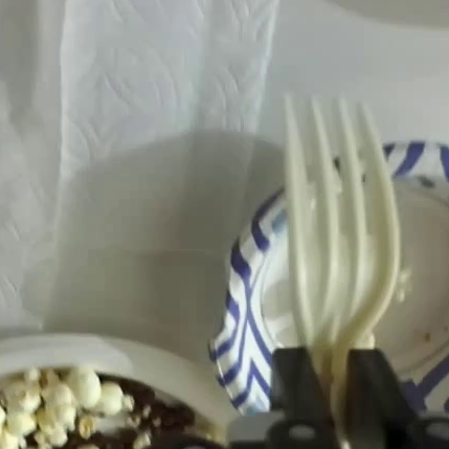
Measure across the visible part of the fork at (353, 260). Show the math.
True size ≈ 2.5 cm
Edges: (287, 263), (400, 259)
Apparent size = √((400 − 287)² + (263 − 259)²) = 113 px
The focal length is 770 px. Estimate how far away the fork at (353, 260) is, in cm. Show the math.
Distance = focal length × true size / apparent size = 770 × 2.5 / 113 = 17.0 cm
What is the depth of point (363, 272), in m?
0.170
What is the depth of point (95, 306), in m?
0.346
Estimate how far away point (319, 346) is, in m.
0.168
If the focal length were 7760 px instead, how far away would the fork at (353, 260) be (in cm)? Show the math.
Distance = focal length × true size / apparent size = 7760 × 2.5 / 113 = 171.7 cm
